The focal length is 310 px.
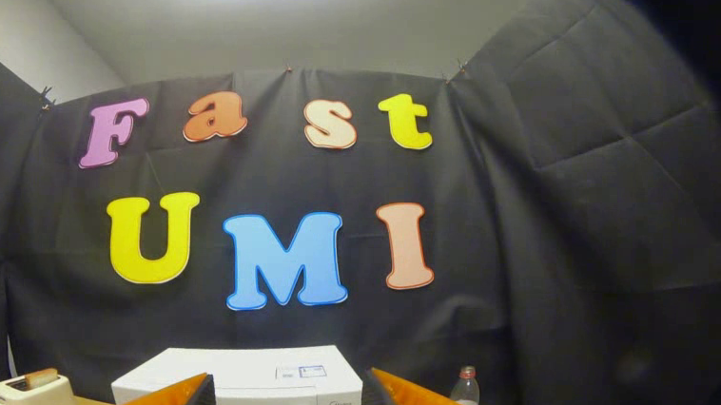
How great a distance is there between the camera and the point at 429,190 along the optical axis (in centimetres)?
102.5

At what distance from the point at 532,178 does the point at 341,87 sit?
77.3 centimetres

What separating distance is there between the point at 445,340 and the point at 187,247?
82.5cm

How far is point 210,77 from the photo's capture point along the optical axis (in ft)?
3.51

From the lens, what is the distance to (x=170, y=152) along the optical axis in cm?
89.9

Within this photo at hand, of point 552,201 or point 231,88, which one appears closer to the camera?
point 552,201

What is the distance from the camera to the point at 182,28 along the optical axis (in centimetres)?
183.2

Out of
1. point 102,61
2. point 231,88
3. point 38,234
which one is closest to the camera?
point 38,234

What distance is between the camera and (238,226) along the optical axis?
33.11 inches

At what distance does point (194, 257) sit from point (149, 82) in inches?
35.51

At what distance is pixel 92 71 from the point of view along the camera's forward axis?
5.231ft

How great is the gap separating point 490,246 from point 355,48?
2063mm

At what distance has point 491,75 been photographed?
0.98m

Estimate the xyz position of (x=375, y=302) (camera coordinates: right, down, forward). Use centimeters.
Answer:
(5.0, 32.3, 84.8)

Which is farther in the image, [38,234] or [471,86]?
[471,86]

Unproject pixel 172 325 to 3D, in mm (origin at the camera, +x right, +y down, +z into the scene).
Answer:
(-517, 386, 687)

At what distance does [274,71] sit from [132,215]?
82.3 centimetres

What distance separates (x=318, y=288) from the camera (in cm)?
83.0

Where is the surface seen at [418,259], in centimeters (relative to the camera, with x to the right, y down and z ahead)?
(17.9, 18.9, 92.2)

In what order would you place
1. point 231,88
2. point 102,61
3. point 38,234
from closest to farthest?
point 38,234, point 231,88, point 102,61

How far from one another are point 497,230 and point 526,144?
1.028ft

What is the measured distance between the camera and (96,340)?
22.83 inches

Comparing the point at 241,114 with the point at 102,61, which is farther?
the point at 102,61
